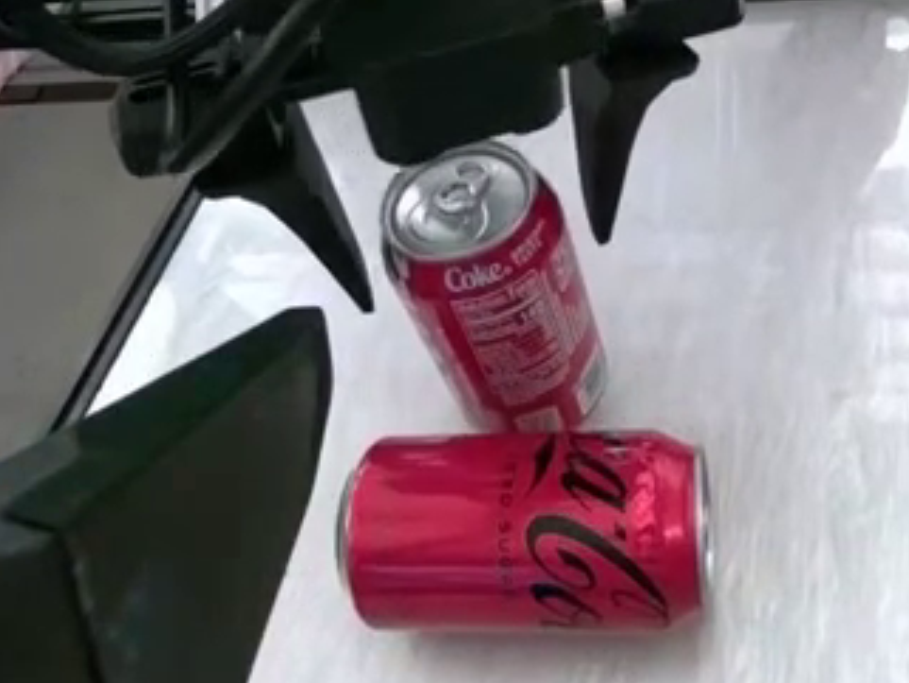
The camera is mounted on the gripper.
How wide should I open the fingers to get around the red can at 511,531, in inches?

approximately 2.4 inches

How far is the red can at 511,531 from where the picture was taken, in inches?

approximately 11.6 inches

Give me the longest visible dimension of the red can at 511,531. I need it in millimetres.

approximately 124 millimetres

